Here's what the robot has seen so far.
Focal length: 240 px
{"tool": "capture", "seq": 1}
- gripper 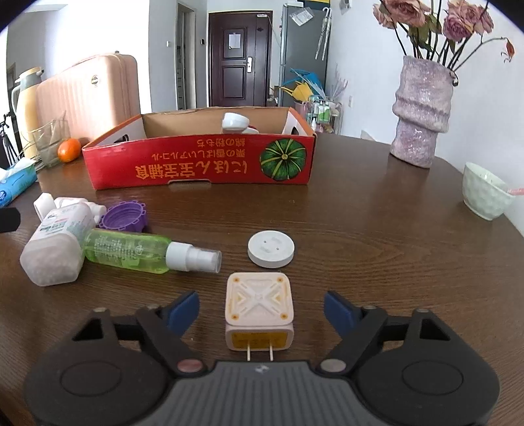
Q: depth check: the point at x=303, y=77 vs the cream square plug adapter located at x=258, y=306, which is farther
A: point at x=303, y=77
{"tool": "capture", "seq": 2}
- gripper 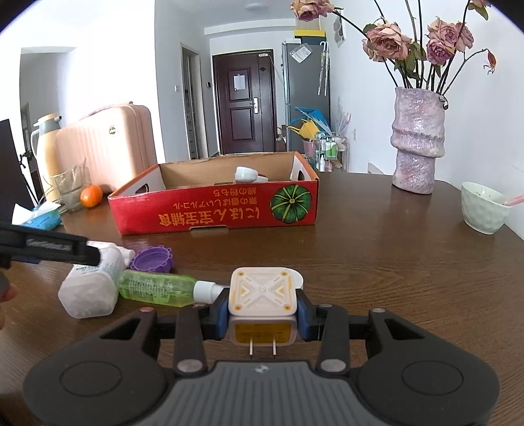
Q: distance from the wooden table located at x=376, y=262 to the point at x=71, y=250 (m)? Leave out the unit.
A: 0.311
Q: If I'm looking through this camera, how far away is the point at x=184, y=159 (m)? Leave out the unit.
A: 3.276
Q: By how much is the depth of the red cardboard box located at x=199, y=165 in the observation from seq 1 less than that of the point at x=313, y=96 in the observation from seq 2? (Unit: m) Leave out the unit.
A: 2.302
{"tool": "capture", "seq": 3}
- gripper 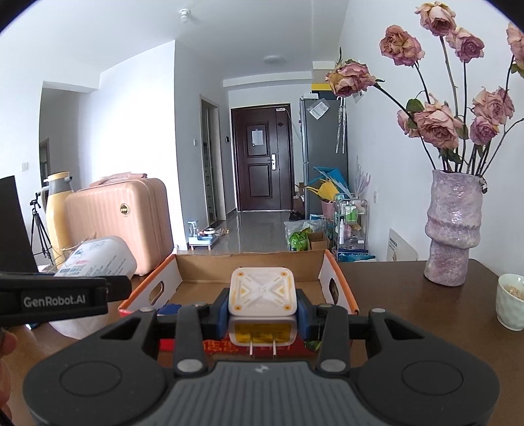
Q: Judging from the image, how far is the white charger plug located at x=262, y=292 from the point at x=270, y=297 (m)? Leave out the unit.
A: 0.005
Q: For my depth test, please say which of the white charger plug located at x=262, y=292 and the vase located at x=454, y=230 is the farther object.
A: vase
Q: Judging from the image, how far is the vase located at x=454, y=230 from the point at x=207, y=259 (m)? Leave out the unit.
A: 0.517
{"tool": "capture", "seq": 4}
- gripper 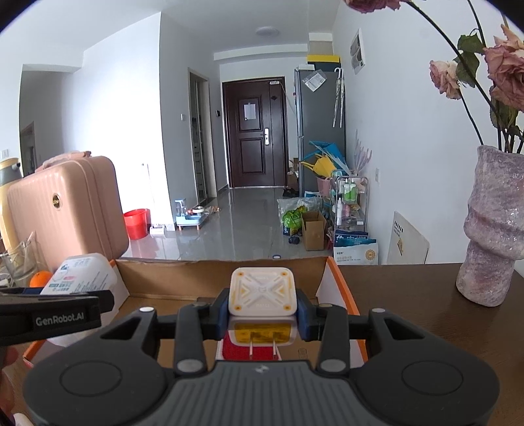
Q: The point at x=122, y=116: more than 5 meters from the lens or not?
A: Nope
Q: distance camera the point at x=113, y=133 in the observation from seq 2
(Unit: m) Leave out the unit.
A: 0.487
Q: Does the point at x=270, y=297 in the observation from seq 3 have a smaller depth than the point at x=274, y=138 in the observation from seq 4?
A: Yep
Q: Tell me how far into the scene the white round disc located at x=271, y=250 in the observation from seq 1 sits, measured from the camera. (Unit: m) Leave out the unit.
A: 0.208
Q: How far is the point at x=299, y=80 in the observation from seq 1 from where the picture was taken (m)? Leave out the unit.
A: 2.222
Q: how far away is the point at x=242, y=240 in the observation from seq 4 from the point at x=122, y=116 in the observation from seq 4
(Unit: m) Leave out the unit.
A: 2.060
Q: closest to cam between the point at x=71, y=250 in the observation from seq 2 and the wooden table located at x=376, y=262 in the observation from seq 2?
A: point at x=71, y=250 in the observation from seq 2
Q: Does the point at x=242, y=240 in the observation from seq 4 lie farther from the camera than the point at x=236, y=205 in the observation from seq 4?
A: Nope
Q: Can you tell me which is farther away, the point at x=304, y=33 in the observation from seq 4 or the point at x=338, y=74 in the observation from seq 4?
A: point at x=304, y=33 in the observation from seq 4
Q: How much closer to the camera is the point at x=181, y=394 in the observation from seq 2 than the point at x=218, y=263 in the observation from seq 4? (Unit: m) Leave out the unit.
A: 0.283
